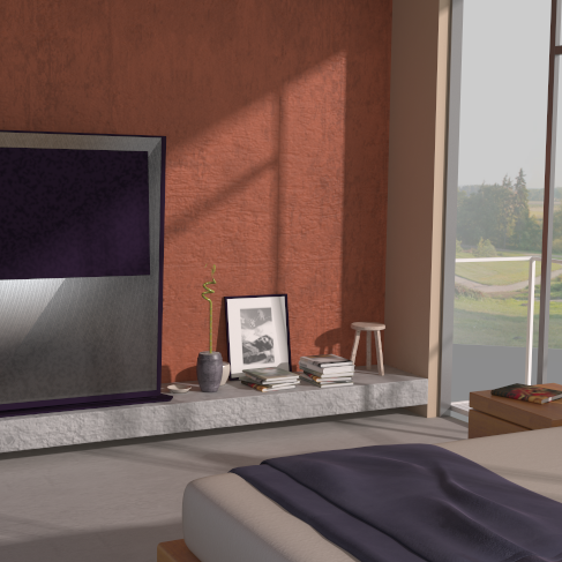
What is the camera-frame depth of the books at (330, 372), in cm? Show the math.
Opposite edges: (305, 373), (354, 368)
Actual span across the view ≈ 32.8 cm
Span in pixels = √((354 - 305)² + (373 - 368)²) = 49 px
Focal length ≈ 1020 px
Distance from the camera = focal length × actual span / span in pixels = 1020 × 32.8 / 49 = 682.8 cm
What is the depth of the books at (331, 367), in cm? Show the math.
Opposite edges: (299, 365), (354, 369)
Actual span across the view ≈ 36.9 cm
Span in pixels = √((354 - 299)² + (369 - 365)²) = 55 px
Distance from the camera = focal length × actual span / span in pixels = 1020 × 36.9 / 55 = 684.3 cm
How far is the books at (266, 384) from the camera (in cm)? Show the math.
Opposite edges: (240, 383), (300, 380)
Actual span across the view ≈ 38.9 cm
Span in pixels = √((300 - 240)² + (383 - 380)²) = 60 px
Distance from the camera = focal length × actual span / span in pixels = 1020 × 38.9 / 60 = 661.3 cm
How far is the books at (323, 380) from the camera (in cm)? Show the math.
Opposite edges: (300, 379), (353, 380)
Actual span across the view ≈ 35.1 cm
Span in pixels = √((353 - 300)² + (380 - 379)²) = 53 px
Distance from the camera = focal length × actual span / span in pixels = 1020 × 35.1 / 53 = 675.5 cm
